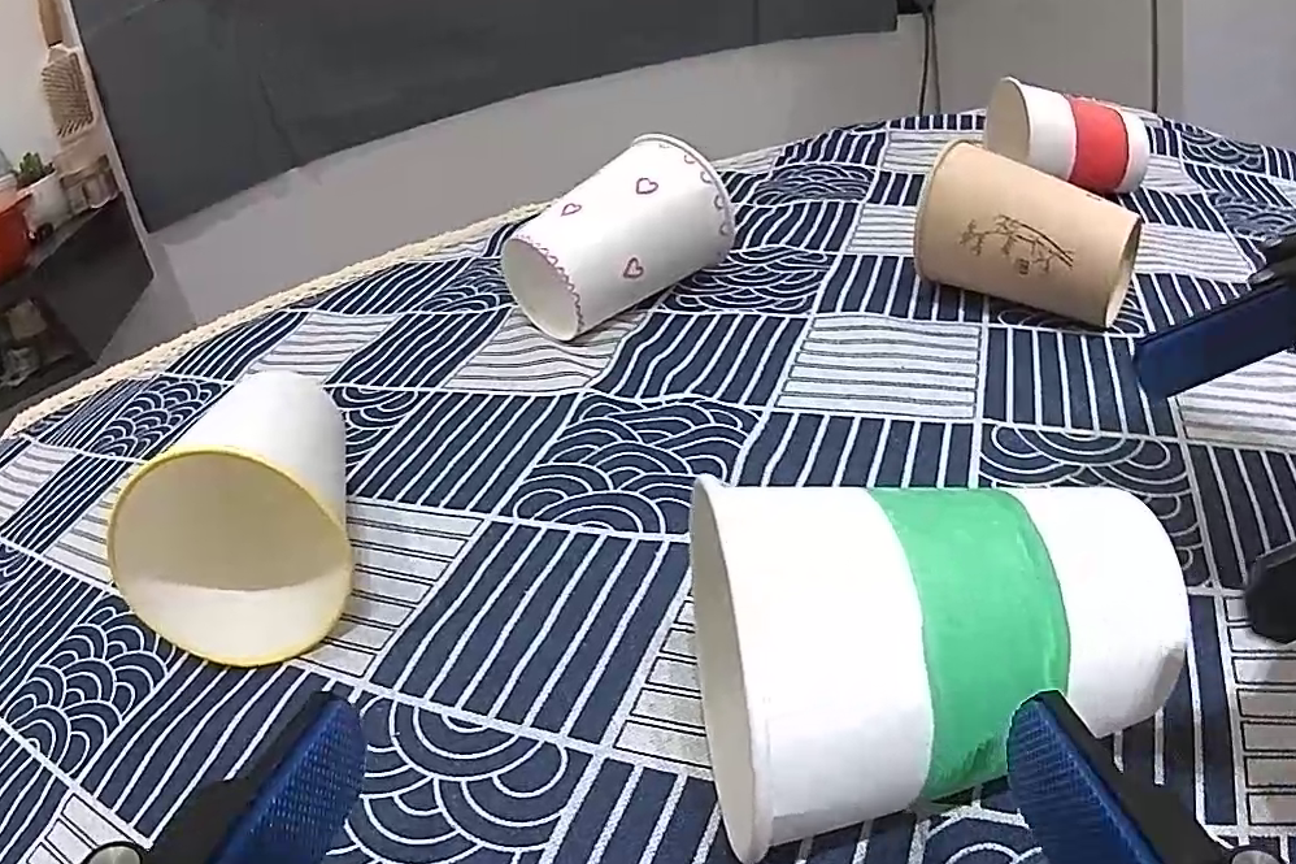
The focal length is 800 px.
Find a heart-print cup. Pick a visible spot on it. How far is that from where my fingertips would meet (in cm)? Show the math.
Where the fingertips would meet: pixel (680, 683), depth ≈ 13.1 cm
Heart-print cup: pixel (652, 217), depth ≈ 33.4 cm
Forward = object depth - fingertip depth = 33.4 - 13.1 = 20.3 cm
Right of the fingertips ≈ -1.2 cm
Down from the fingertips ≈ -14.6 cm
Straight-line distance = √(forward² + right² + down²) = √(20.3² + (-1.2)² + (-14.6)²) = 25.0 cm
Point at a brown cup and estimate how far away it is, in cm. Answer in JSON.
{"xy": [1005, 229], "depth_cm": 28.9}
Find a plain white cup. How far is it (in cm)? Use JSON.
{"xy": [226, 534], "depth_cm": 20.7}
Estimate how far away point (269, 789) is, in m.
0.084
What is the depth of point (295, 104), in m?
0.875
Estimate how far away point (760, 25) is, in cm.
103.0
